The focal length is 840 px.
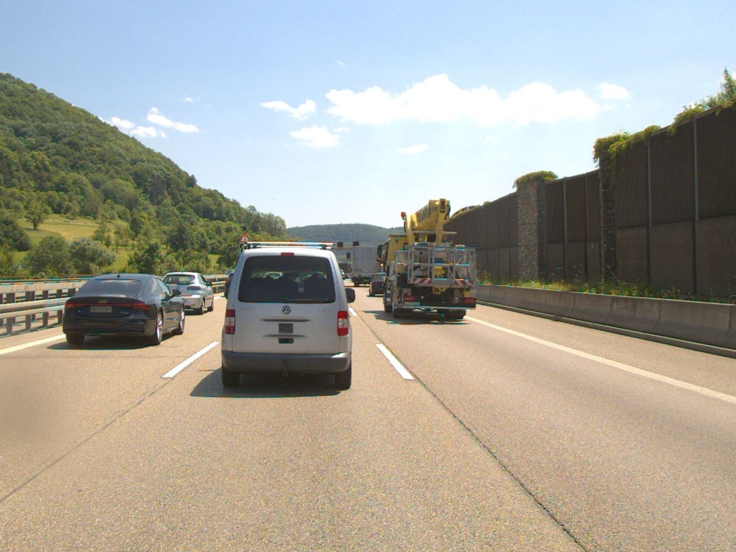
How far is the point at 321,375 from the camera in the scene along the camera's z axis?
10586 mm

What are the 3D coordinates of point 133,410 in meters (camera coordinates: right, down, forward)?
(-2.55, 1.40, 9.06)

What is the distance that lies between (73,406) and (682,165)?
66.1 feet

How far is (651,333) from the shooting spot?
20.9m

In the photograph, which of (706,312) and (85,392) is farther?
(706,312)

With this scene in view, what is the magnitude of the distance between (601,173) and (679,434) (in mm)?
23351

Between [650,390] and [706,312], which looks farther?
[706,312]

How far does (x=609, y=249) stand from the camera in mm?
30433

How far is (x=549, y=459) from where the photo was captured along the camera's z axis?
706 centimetres

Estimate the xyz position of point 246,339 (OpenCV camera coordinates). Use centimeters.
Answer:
(-149, 74, 1026)

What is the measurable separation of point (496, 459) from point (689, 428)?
2645 mm

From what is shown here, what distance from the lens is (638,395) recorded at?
36.0 feet

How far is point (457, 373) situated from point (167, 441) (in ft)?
20.6

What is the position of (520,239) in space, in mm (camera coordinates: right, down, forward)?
(7814, -1781, 43794)

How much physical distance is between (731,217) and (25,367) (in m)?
17.3

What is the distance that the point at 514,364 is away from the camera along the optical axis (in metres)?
14.5

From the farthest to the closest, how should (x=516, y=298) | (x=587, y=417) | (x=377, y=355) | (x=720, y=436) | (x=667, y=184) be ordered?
1. (x=516, y=298)
2. (x=667, y=184)
3. (x=377, y=355)
4. (x=587, y=417)
5. (x=720, y=436)

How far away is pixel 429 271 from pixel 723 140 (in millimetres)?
10090

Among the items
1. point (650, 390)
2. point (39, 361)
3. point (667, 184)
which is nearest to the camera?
point (650, 390)

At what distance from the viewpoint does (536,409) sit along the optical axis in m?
9.59

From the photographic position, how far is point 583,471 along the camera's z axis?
6.61 metres

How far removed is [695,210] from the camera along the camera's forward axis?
24.1 metres

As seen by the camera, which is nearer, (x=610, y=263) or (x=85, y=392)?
(x=85, y=392)
